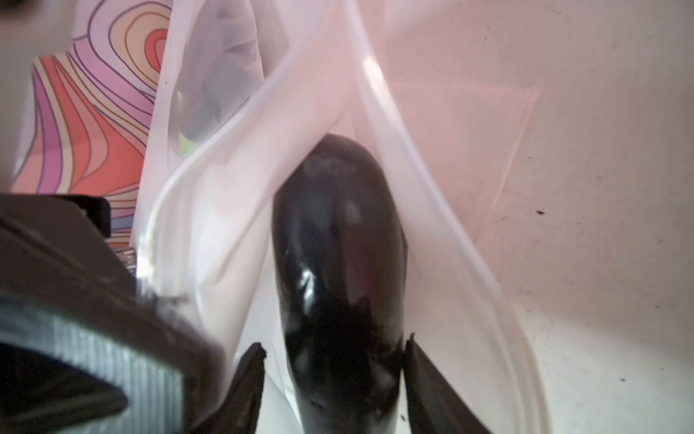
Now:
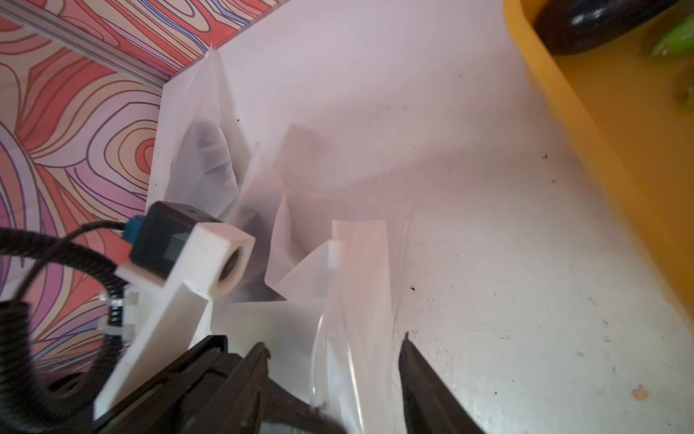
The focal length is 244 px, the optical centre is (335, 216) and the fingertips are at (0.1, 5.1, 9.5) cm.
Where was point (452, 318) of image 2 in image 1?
[566, 268]
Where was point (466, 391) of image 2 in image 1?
[568, 369]
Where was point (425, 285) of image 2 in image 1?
[527, 218]
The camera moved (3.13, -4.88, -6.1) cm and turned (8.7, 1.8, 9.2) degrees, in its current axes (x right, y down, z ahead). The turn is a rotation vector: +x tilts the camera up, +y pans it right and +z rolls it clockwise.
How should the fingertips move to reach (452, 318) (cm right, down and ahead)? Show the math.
Match in image 1: (566, 268)
Lens distortion: small
Without the rotation = (566, 268) rotated by (-8.7, -1.8, -9.2) degrees = (567, 268)
Shift in x = 567 - 452 = 115 px
Pixels from centre = 567 - 335 = 232 px
Depth = (focal length * move right - pixels from centre * move ahead) / shift = (244 * 3.13 - 232 * (-6.1)) / 115 = (763.72 - (-1415.2)) / 115 = 2178.92 / 115 = 18.9 cm
Right of the camera ~ 9.2 cm
Down from the camera ~ 7.4 cm
From the fingertips = (right, down, depth) - fingertips = (9.2, 7.4, 18.9) - (0.1, 5.1, 9.5) = (9.1, 2.3, 9.4) cm
Between the fingers? no
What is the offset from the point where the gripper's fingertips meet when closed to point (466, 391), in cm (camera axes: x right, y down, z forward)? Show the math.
Match in image 1: (568, 369)
Lens distortion: small
Without the rotation = (568, 369) rotated by (-8.7, -1.8, -9.2) degrees = (602, 376)
Shift in x = 602 - 466 = 136 px
Pixels from centre = 602 - 335 = 267 px
Depth = (focal length * move right - pixels from centre * move ahead) / shift = (244 * 3.13 - 267 * (-6.1)) / 136 = (763.72 - (-1628.7)) / 136 = 2392.42 / 136 = 17.6 cm
Right of the camera ~ 9.5 cm
Down from the camera ~ 11.8 cm
From the fingertips = (right, down, depth) - fingertips = (9.5, 11.8, 17.6) - (0.1, 5.1, 9.5) = (9.4, 6.7, 8.1) cm
Between the fingers? no
